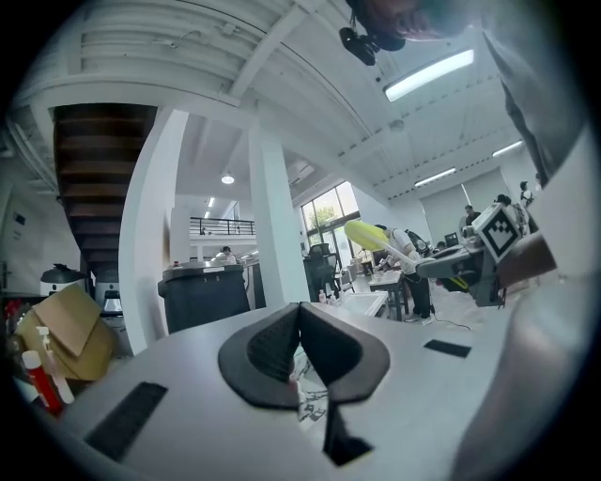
What's the depth to the point at (337, 228)? 5.87 m
Can you tell if the point at (175, 161) is more than 4 m away from the camera? no
Let me check the distance from the point at (213, 241) to the point at (282, 209). 5.10 m
Which is further off, the point at (213, 241) or the point at (282, 209)? the point at (213, 241)
How far is the point at (395, 145) from me, looking through this camera? 2.05 m
